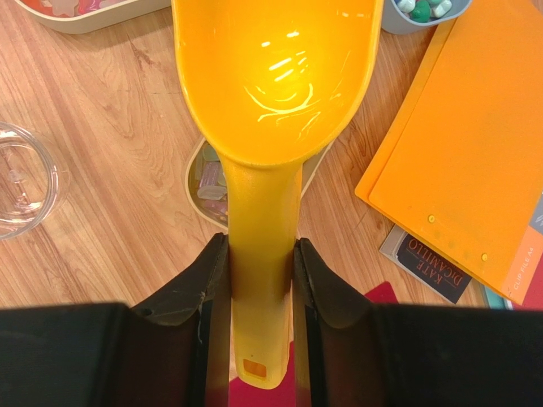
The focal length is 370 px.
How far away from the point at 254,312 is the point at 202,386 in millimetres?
68

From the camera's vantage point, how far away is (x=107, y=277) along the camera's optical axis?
0.330 metres

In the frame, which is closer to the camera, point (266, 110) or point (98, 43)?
point (266, 110)

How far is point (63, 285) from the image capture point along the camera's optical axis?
31.9 centimetres

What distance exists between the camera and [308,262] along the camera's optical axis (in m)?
0.109

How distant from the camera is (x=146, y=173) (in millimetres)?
327

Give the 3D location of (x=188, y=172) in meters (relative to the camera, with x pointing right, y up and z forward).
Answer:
(-0.068, 0.026, 0.295)

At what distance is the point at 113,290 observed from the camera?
0.333 meters

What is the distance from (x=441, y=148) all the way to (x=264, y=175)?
321mm

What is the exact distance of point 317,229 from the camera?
1.276 feet

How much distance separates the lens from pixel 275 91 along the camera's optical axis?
0.356 feet

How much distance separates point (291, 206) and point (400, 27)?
314 millimetres

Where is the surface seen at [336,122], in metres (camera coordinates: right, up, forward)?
(0.018, 0.023, 0.103)

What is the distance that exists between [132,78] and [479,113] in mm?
353

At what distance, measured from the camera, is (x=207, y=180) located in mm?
321

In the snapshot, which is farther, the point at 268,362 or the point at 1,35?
the point at 1,35

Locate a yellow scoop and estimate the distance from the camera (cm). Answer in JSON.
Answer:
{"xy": [278, 77], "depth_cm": 10.8}

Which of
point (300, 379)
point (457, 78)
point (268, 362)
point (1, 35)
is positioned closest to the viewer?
point (300, 379)
